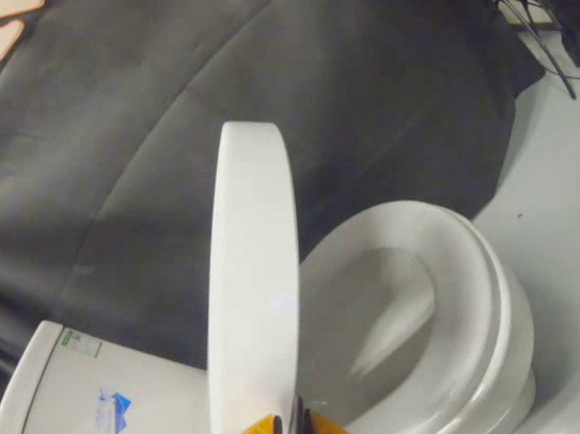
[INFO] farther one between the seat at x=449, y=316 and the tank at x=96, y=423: the tank
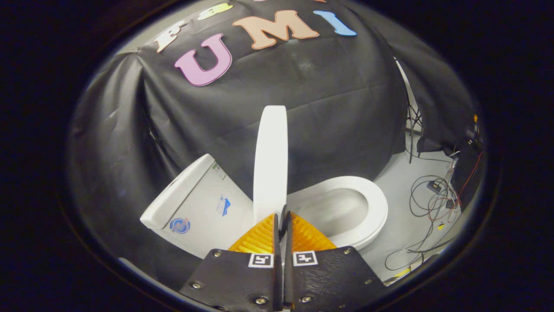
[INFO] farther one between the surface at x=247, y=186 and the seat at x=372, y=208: the surface at x=247, y=186
